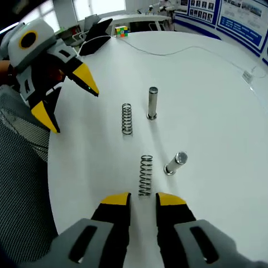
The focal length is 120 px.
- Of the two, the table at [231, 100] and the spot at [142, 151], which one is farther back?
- Probably the table at [231, 100].
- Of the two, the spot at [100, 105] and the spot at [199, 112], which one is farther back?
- Probably the spot at [100, 105].
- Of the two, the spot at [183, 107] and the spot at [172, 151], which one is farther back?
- Probably the spot at [183, 107].
